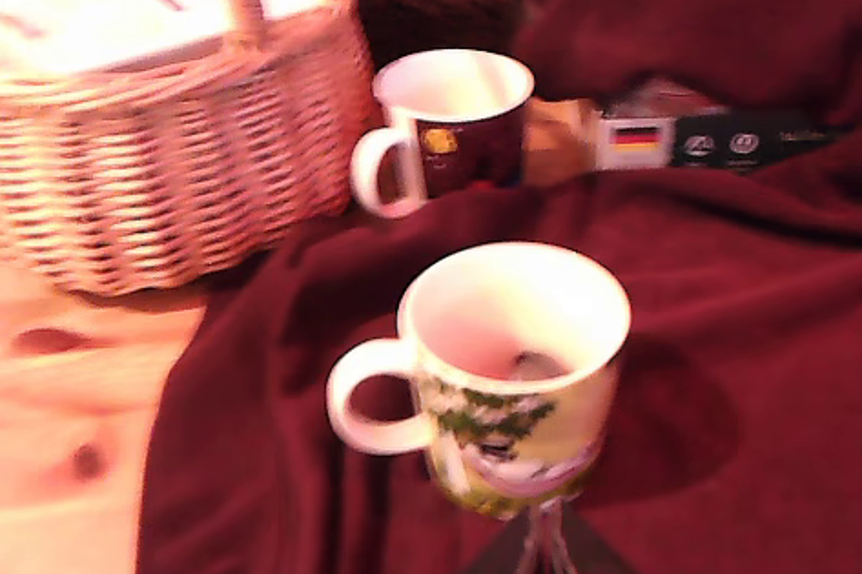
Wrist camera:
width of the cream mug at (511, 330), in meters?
0.086 meters
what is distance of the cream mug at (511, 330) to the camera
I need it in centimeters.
35.0 centimeters
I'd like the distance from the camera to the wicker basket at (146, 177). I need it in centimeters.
37.6 centimeters
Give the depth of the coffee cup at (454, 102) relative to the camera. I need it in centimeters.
47.9 centimeters
